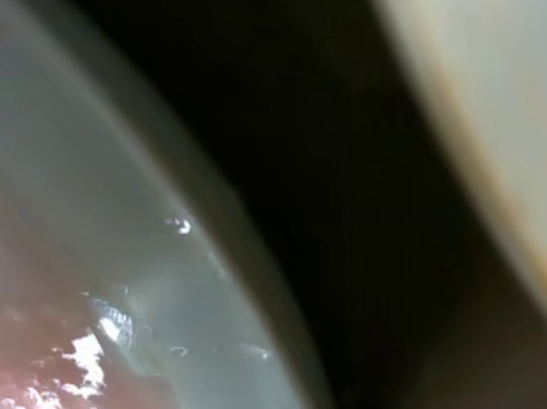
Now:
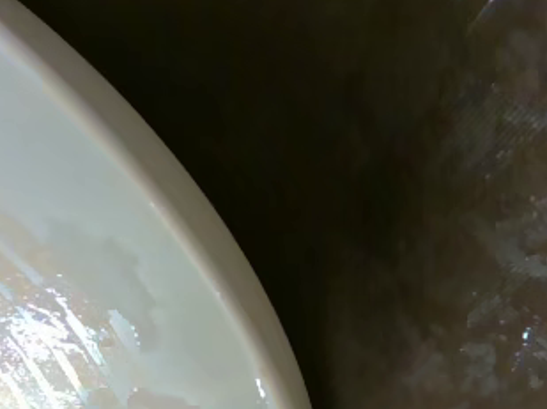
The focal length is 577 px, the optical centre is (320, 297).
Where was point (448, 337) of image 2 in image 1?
moved
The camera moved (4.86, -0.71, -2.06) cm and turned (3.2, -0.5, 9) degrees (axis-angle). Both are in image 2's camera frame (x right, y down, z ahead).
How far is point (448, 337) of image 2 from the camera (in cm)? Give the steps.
Same point in image 1: it moved, so can't triangulate
Depth by eye ≈ 7.8 cm
